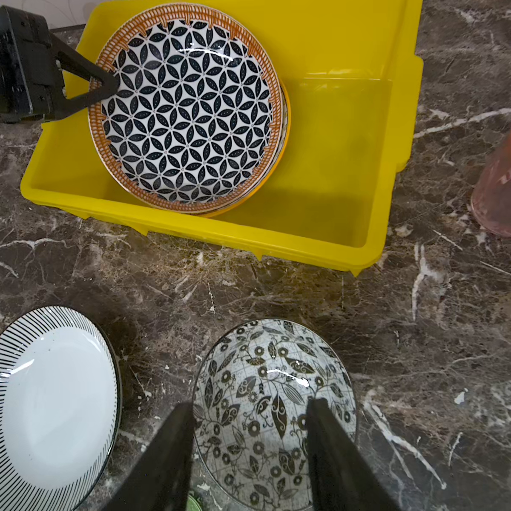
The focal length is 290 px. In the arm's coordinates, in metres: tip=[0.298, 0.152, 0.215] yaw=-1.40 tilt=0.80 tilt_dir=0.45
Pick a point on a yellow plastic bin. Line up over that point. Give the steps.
Yellow plastic bin: at (340, 48)
Where the gripper would land: (298, 372)
Gap right in the picture ≈ 0.062 m
Gap up in the picture ≈ 0.307 m
Picture right, in the arm's axes = (cos(yaw), sin(yaw)) = (cos(-1.40), sin(-1.40)) = (0.170, -0.985)
Picture up, in the arm's axes = (-sin(yaw), cos(yaw)) = (0.985, 0.170)
Move = gap right × picture right + gap up × picture up = 0.062 × (0.170, -0.985) + 0.307 × (0.985, 0.170) = (0.313, -0.009) m
Goal = tip + move = (0.298, 0.152) + (0.313, -0.009) = (0.611, 0.143) m
Length of the move = √(0.313² + (-0.009)²) = 0.313 m
Lined up already (within 0.02 m)? 0.313 ≥ 0.02, so no
